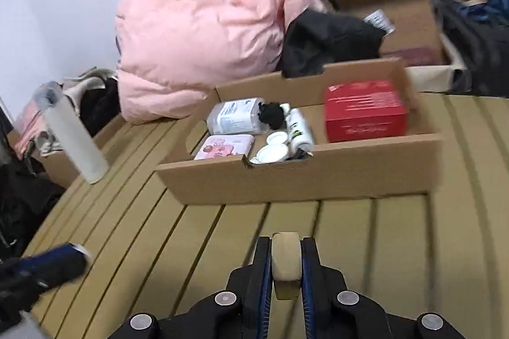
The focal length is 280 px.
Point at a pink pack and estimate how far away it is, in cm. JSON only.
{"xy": [226, 146], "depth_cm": 38.1}
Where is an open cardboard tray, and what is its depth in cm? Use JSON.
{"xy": [303, 174], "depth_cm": 26.6}
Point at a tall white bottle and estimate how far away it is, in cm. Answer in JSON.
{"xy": [73, 134], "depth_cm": 40.0}
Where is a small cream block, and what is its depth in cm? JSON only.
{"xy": [286, 262], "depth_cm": 10.1}
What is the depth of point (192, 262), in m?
0.272
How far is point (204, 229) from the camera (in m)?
0.304
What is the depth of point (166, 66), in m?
0.458
